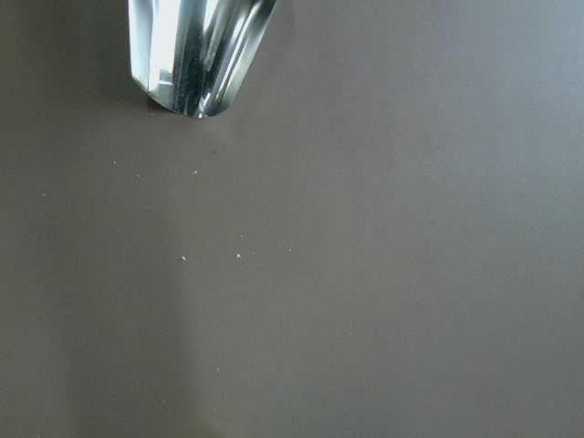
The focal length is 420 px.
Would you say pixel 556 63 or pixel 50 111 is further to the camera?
pixel 556 63

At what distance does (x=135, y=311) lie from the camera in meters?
0.307

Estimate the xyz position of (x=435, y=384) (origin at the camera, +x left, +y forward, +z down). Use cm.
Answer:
(-11.0, 32.7, 12.9)

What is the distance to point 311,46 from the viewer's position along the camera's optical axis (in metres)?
0.298

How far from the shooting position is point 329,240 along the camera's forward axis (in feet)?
1.023

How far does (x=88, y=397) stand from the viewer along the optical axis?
309 millimetres

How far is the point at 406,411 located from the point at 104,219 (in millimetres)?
269

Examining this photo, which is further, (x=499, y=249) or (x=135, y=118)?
(x=499, y=249)

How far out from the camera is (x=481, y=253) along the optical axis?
1.051ft

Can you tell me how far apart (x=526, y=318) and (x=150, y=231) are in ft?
0.960

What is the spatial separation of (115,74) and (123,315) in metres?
0.171

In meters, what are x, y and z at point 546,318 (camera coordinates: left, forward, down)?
(-0.197, 0.328, 0.078)

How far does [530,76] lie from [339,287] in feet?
0.692

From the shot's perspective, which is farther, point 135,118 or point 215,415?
point 215,415

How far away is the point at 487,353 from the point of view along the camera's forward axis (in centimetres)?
32.8

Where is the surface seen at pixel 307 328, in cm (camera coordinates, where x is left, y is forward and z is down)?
(-1.1, 31.6, 8.3)

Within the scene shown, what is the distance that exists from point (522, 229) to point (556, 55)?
0.132m

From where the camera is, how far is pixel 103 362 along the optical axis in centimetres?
30.8

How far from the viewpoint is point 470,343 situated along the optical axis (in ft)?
1.070

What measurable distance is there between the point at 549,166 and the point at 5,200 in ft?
1.302

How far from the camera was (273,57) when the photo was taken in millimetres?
298
